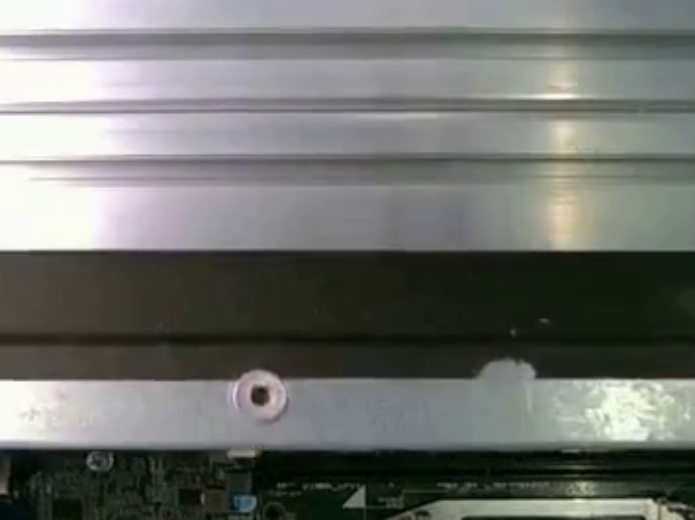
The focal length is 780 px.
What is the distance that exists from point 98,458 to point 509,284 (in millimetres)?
171

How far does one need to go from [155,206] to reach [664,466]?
0.169 meters

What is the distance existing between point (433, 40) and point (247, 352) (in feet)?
0.659

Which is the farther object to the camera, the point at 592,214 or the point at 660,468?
the point at 592,214

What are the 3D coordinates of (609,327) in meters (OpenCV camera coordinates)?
(0.024, 0.006, 0.073)

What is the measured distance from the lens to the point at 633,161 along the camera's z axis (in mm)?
261

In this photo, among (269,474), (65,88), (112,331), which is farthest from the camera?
(65,88)

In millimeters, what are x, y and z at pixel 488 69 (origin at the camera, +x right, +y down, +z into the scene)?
(44, -61, 255)

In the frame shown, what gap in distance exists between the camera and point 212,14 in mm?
244

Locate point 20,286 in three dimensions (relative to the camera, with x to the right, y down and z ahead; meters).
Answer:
(-0.030, 0.002, 0.069)

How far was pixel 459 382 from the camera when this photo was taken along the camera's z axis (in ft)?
0.239

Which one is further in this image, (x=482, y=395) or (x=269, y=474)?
(x=269, y=474)

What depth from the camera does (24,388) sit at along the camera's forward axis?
0.069m

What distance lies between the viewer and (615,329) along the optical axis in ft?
0.241

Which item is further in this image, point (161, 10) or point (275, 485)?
point (161, 10)

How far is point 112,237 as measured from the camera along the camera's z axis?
9.52 inches

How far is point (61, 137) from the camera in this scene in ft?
0.789

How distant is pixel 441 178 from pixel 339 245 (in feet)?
0.129

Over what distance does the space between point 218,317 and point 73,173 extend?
19.0 centimetres

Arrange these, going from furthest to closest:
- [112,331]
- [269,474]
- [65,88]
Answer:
1. [65,88]
2. [269,474]
3. [112,331]

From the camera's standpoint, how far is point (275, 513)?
0.216 m

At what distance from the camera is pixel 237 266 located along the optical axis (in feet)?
0.231

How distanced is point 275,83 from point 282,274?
0.611 feet
